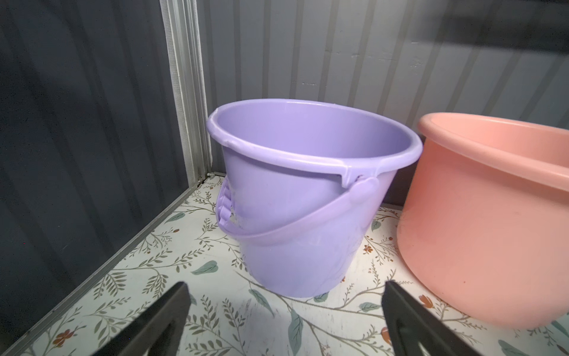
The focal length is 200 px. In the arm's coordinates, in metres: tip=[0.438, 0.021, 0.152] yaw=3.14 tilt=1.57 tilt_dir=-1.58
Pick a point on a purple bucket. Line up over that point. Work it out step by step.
Purple bucket: pixel (302, 197)
Where the gripper would land: below the picture
Gap right in the picture ≈ 0.011 m
Gap up in the picture ≈ 0.059 m
Picture right, in the arm's axes = (cos(yaw), sin(yaw)) = (cos(3.14), sin(3.14)) = (-1.000, 0.002)
Picture up, in the arm's axes = (-sin(yaw), cos(yaw)) = (-0.002, -1.000)
Move = gap right × picture right + gap up × picture up = 0.011 × (-1.000, 0.002) + 0.059 × (-0.002, -1.000) = (-0.011, -0.059) m
New position = tip + move = (0.438, 0.021) + (-0.011, -0.059) = (0.427, -0.038) m
Distance to move = √((-0.011)² + (-0.059)²) = 0.060 m
Lined up already (within 0.02 m)? 0.060 ≥ 0.02, so no
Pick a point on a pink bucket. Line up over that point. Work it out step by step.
Pink bucket: pixel (485, 221)
Where the gripper would land: below the picture
Gap right in the picture ≈ 0.180 m
Gap up in the picture ≈ 0.078 m
Picture right, in the arm's axes = (cos(yaw), sin(yaw)) = (cos(3.14), sin(3.14)) = (-1.000, 0.002)
Picture up, in the arm's axes = (-sin(yaw), cos(yaw)) = (-0.002, -1.000)
Move = gap right × picture right + gap up × picture up = 0.180 × (-1.000, 0.002) + 0.078 × (-0.002, -1.000) = (-0.180, -0.078) m
New position = tip + move = (0.438, 0.021) + (-0.180, -0.078) = (0.258, -0.057) m
Distance to move = √((-0.180)² + (-0.078)²) = 0.196 m
Lined up already (within 0.02 m)? 0.196 ≥ 0.02, so no
